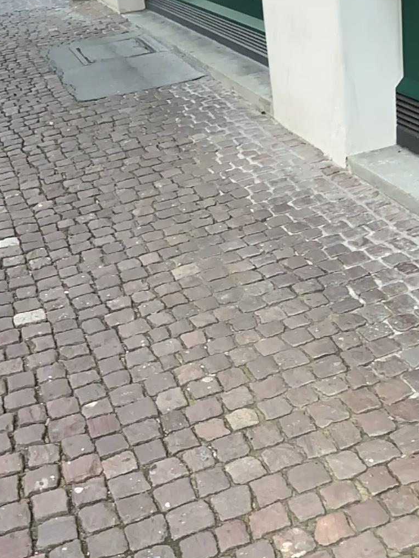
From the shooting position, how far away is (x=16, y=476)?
8.14ft

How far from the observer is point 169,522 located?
7.26ft

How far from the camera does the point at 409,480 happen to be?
217 cm

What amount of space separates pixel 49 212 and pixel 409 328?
2.09 metres

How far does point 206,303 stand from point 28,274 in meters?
0.89

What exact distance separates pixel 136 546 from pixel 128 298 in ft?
4.41

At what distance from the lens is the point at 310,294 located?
124 inches

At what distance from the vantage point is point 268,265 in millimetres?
3410

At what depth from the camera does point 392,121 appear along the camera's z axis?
417 cm

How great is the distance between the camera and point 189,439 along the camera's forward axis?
2507 mm

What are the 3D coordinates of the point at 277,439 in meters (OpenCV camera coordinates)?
(0.19, 0.45, 2.43)

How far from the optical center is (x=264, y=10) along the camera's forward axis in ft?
15.3

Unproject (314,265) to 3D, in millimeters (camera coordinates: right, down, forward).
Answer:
(400, -49, 3350)

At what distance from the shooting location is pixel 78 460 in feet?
8.23

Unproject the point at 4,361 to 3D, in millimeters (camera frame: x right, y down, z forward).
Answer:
(-705, 285, 3082)
